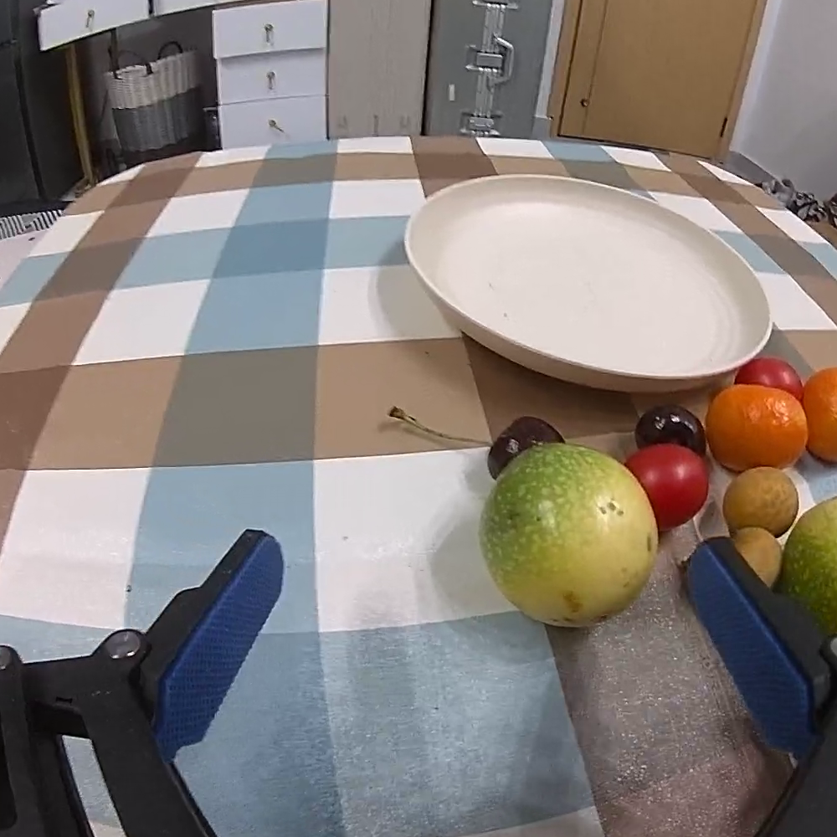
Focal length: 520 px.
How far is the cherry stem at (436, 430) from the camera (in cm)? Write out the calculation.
True size ≈ 4.0 cm
Edges: (388, 412), (475, 445)
Size in pixels = √((475 − 388)² + (445 − 412)²) = 93 px
Depth = focal length × true size ÷ size in pixels = 520 × 4.0 ÷ 93 = 22.4 cm
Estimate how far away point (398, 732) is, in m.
0.13
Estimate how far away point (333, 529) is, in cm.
18.2
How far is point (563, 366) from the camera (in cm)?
22.0
